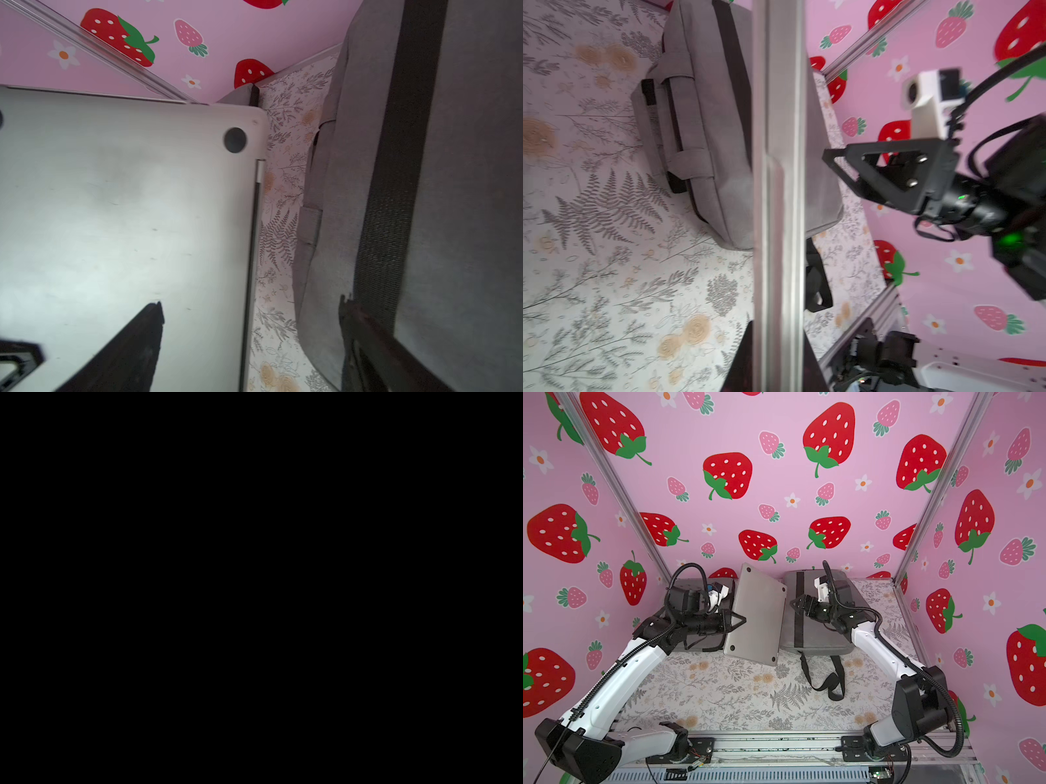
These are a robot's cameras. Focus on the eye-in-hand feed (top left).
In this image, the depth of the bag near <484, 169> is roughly 6 inches.
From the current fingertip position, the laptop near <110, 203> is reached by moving 4 inches to the left, 1 inch up and 3 inches forward.
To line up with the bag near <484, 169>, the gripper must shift right.
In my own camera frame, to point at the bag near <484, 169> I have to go up.
